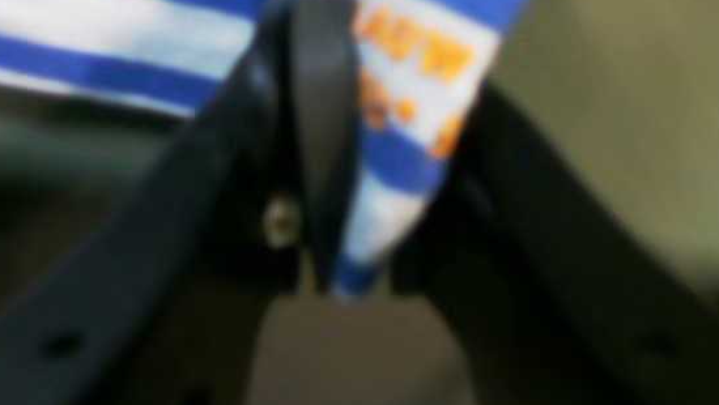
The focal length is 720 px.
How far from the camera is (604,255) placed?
0.069 metres

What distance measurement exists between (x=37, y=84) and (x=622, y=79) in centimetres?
10.3

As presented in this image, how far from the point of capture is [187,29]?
116mm

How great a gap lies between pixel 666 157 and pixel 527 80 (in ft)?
0.098

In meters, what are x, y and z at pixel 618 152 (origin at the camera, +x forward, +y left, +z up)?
(0.132, -0.048, 0.010)

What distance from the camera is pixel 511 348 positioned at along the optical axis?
0.078 m

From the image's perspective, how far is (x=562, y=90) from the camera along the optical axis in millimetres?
129

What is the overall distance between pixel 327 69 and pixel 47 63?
55mm

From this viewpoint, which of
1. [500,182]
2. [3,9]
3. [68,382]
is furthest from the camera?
[3,9]

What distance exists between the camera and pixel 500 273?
0.077m

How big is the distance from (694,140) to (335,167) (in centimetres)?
7.4

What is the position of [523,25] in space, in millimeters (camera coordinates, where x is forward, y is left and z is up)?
(126, -30, 32)

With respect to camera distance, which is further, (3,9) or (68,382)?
(3,9)

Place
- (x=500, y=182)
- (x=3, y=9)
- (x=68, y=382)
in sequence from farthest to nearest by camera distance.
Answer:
(x=3, y=9) > (x=500, y=182) > (x=68, y=382)

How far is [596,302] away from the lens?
64mm

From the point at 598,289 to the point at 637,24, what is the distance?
0.254 feet

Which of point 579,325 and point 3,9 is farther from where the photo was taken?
point 3,9

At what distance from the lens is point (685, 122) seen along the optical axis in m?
0.130

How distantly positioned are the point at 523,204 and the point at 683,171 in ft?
0.237

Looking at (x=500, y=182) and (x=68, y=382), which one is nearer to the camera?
(x=68, y=382)

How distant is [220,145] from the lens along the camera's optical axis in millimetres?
84

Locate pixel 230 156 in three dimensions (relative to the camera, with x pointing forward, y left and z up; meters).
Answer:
(0.082, 0.015, 0.005)

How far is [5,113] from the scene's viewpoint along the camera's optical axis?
0.400 feet
